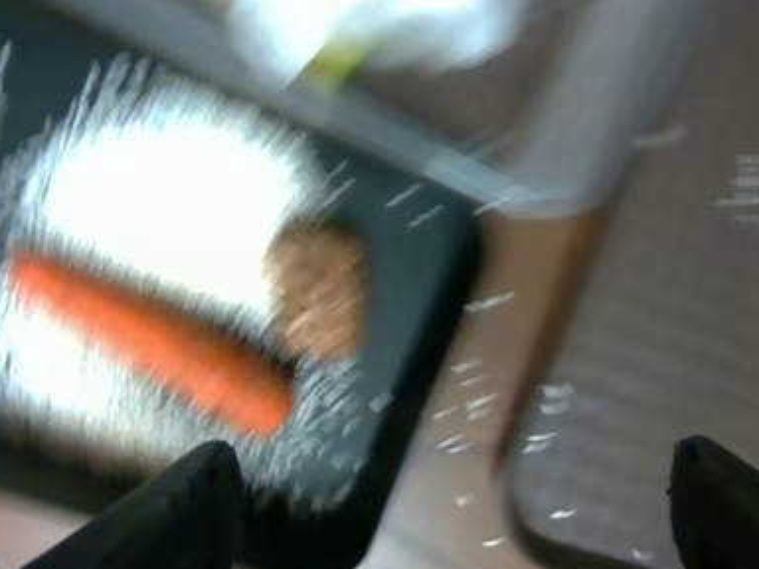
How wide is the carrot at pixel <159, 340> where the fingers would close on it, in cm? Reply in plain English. Width-wise, the carrot at pixel <159, 340> comes in at 3.0 cm.
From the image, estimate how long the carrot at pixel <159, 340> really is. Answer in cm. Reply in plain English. In real life, the carrot at pixel <159, 340> is about 14.0 cm long.
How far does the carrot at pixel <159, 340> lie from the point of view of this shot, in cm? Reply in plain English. In this image, the depth of the carrot at pixel <159, 340> is roughly 29.0 cm.
